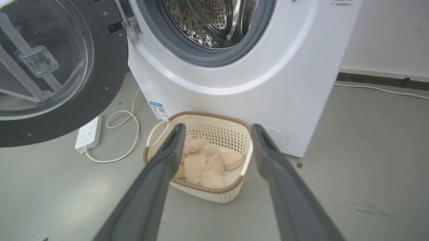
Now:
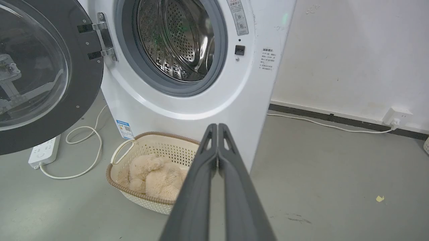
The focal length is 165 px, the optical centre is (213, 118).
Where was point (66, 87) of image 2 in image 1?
[89, 65]
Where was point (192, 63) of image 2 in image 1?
[223, 31]
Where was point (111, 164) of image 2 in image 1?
[147, 147]
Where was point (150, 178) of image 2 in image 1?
[189, 162]
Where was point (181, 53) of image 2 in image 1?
[210, 20]
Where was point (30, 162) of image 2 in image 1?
[76, 147]
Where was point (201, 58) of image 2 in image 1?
[234, 24]
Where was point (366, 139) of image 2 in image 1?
out of view
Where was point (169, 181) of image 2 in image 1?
[209, 165]
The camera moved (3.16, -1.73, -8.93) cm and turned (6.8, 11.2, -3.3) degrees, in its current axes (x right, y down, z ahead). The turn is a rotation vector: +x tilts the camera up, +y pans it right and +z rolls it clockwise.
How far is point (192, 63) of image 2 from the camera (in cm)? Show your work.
In image 1: (223, 31)
Lens distortion: small
With the camera's turn undone = (223, 31) rotated by (-6.8, -11.2, 3.3) degrees = (195, 54)
Disparity in y = 54 − 63 = -9 px, too small to triangulate
Estimated depth ≈ 85.8 cm
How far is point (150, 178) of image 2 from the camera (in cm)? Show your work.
In image 1: (189, 162)
Lens distortion: small
With the camera's turn undone = (189, 162) rotated by (-6.8, -11.2, 3.3) degrees = (149, 184)
Disparity in y = 184 − 178 = 6 px, too small to triangulate
Estimated depth ≈ 53.1 cm
